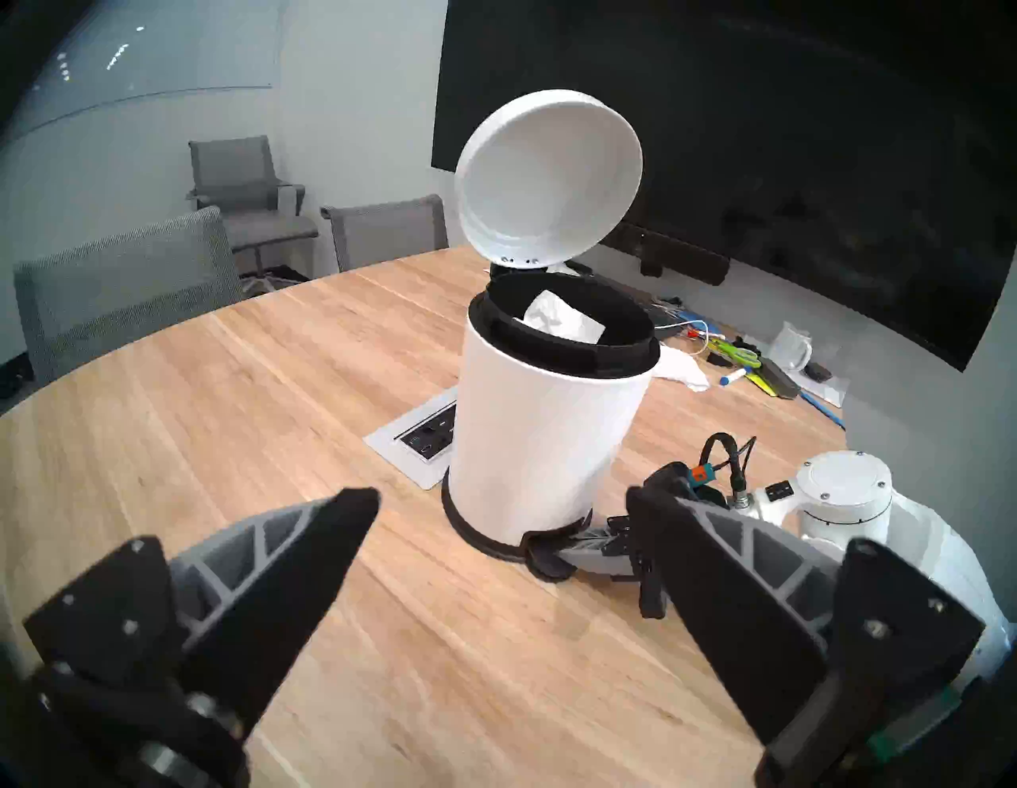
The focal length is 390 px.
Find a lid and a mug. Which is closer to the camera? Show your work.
Lid: at (549, 173), depth ≈ 35.5 cm
Mug: at (792, 346), depth ≈ 87.2 cm
Compare the depths: 35.5 < 87.2
Closer to the camera: lid
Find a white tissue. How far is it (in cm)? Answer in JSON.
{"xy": [549, 313], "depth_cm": 36.0}
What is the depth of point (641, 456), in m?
0.564
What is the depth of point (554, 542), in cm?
38.2
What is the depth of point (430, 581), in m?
0.364
